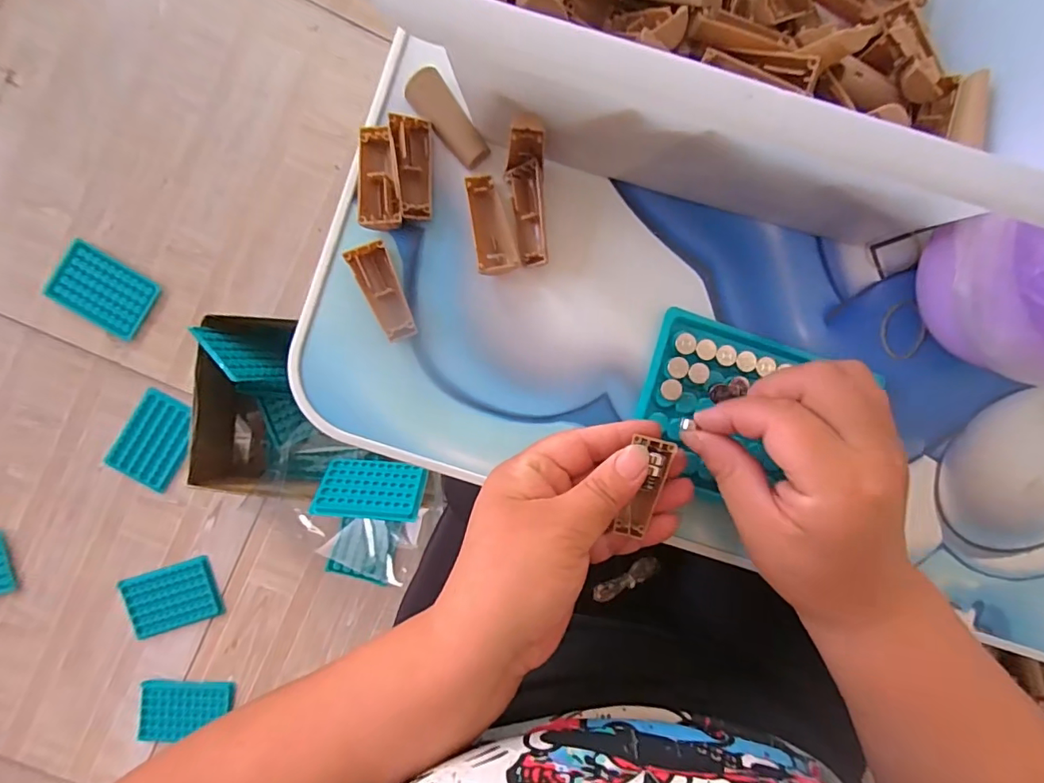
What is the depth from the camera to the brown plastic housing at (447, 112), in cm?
25.9
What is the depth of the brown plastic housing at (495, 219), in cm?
26.7
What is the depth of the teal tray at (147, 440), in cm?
73.8
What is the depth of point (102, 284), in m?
0.74
